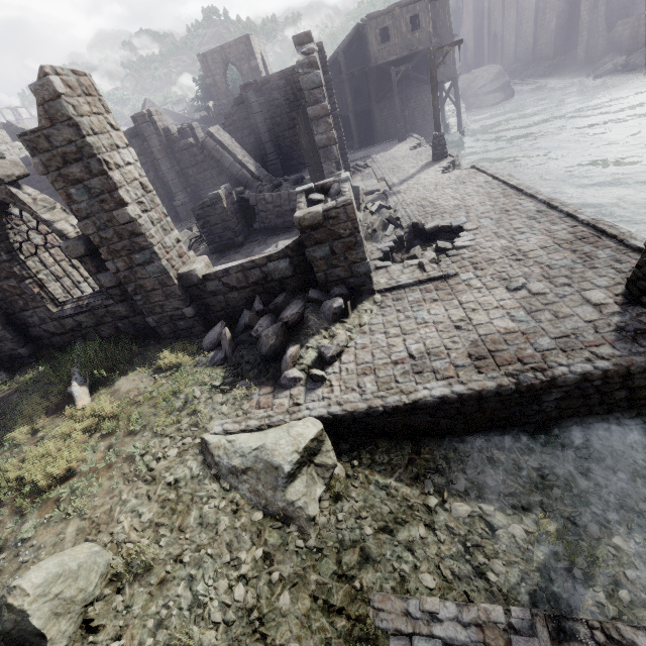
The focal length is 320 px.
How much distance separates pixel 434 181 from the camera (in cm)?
1456

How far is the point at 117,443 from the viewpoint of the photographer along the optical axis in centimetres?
590

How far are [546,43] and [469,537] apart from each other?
58.1 metres

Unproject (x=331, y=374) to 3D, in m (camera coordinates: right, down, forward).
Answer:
(0.17, 1.01, 6.25)

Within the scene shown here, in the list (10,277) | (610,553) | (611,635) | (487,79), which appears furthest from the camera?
(487,79)

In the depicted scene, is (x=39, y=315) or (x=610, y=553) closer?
(x=610, y=553)

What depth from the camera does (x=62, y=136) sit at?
6.26 meters

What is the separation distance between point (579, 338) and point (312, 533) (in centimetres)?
511

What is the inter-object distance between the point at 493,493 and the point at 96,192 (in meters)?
9.25

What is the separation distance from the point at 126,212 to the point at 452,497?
822cm

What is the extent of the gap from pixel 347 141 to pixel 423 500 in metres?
37.9

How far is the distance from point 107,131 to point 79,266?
702 cm

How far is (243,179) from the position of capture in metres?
19.7

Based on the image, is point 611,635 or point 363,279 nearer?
point 611,635

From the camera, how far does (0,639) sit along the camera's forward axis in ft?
10.6

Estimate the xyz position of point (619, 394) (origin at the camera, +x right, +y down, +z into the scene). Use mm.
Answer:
(4453, 1070, 4855)

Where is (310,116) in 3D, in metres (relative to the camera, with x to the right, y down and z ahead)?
(-0.47, -7.67, 12.00)

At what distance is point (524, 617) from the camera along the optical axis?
328cm

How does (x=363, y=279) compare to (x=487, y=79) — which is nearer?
(x=363, y=279)

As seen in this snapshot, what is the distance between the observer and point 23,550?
14.8ft

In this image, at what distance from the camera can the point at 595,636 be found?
10.0ft

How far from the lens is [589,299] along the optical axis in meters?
5.87

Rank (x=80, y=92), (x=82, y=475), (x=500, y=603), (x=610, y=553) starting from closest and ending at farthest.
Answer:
(x=500, y=603), (x=610, y=553), (x=82, y=475), (x=80, y=92)
